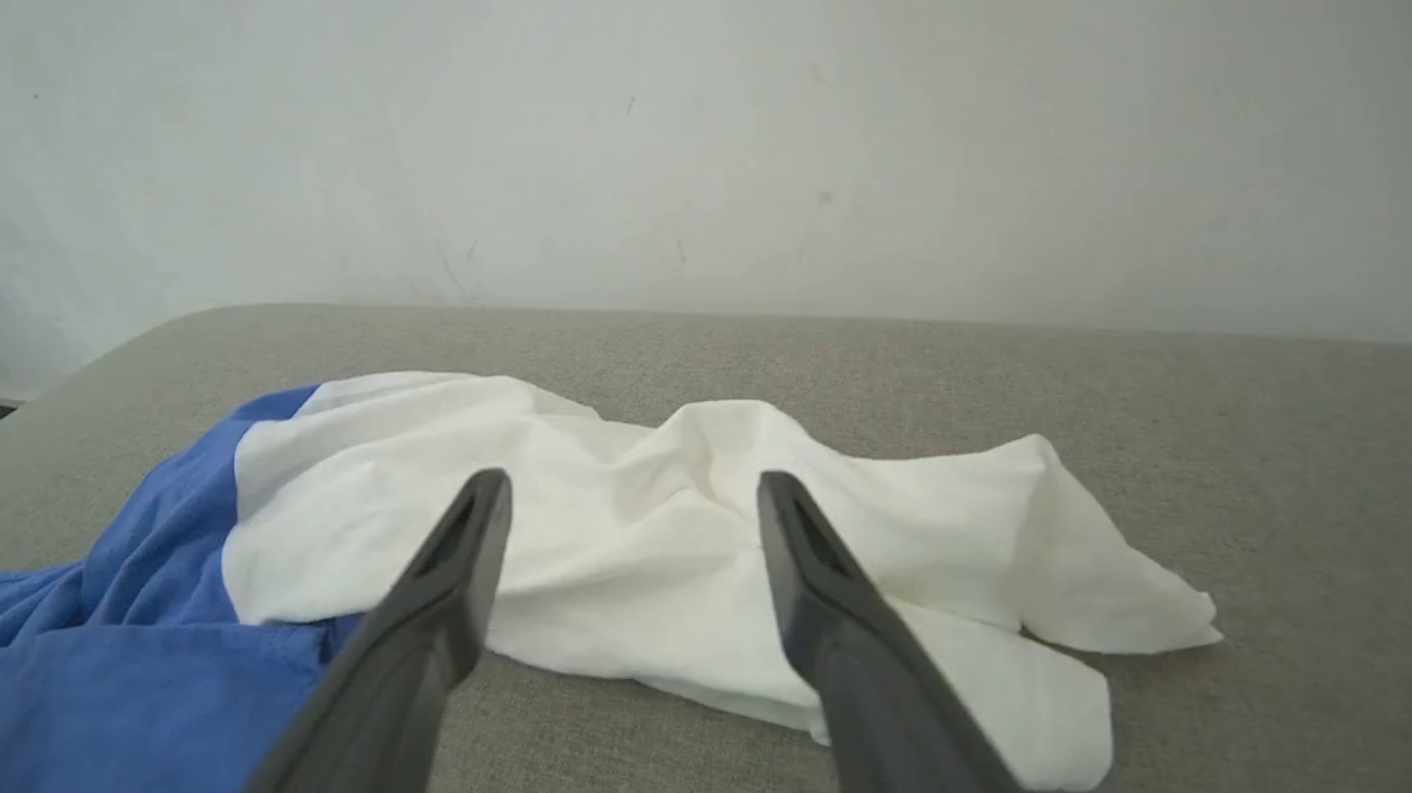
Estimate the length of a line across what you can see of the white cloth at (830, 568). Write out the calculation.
Real size ≈ 35.8 cm
Edge pixels: (240, 444), (1196, 645)
Size in the image = √((1196 - 240)² + (645 - 444)²) = 977 px
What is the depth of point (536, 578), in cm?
21.2
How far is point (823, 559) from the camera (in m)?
0.090
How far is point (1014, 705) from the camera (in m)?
0.161
